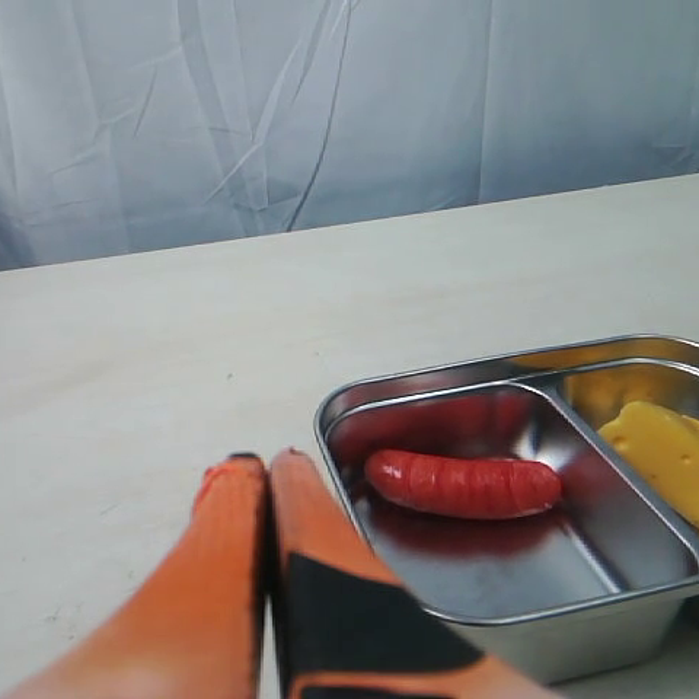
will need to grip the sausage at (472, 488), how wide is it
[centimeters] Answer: 2.7 cm, roughly.
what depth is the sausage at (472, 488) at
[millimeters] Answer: The sausage at (472, 488) sits about 348 mm away.
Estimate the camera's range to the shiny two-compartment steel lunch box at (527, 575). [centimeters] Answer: Close to 33.1 cm.
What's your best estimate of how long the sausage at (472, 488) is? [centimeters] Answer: 9.2 cm.
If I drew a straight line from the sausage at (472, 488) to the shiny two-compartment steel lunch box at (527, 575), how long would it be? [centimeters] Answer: About 4.4 cm apart.
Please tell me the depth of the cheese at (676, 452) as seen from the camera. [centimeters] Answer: It's roughly 33.7 cm from the lens.
